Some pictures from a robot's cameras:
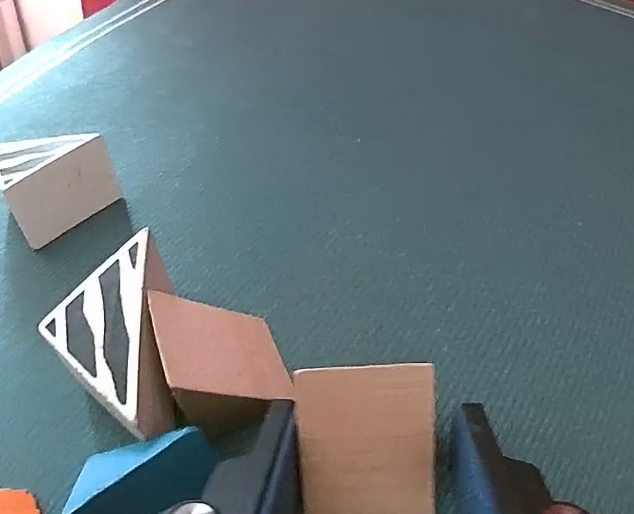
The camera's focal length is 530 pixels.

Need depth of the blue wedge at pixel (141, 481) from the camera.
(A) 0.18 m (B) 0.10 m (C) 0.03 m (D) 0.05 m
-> (B)
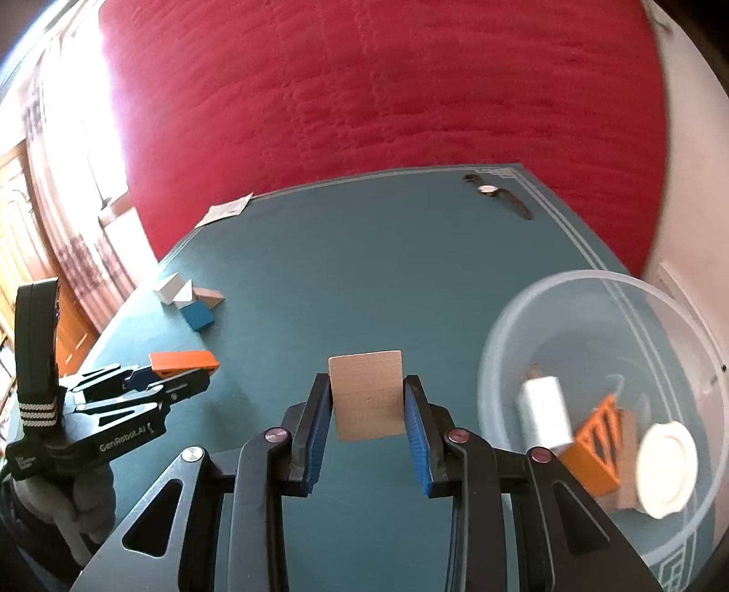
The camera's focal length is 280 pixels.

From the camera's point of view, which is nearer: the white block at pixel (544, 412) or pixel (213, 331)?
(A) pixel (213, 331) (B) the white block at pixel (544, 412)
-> (B)
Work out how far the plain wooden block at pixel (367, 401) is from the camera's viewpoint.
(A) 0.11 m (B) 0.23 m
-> (A)
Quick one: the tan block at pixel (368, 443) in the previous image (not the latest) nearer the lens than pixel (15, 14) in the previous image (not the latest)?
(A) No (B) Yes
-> (B)
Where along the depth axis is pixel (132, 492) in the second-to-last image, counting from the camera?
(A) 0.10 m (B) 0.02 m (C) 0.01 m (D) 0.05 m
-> (A)
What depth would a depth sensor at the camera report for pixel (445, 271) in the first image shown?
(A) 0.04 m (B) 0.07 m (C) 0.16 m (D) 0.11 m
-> (C)
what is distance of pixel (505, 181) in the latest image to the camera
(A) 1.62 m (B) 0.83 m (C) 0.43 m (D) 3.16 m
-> (C)
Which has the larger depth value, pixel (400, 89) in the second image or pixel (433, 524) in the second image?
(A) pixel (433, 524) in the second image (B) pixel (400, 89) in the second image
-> (B)
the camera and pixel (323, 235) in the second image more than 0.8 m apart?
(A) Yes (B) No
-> (B)
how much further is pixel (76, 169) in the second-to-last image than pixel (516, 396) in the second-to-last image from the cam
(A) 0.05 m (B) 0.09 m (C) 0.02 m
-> (A)
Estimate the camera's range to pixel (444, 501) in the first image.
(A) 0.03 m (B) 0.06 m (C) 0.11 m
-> (C)
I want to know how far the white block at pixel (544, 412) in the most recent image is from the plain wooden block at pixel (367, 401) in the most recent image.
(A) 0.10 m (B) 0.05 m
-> (A)
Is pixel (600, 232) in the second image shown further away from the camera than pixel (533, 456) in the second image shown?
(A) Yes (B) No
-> (A)
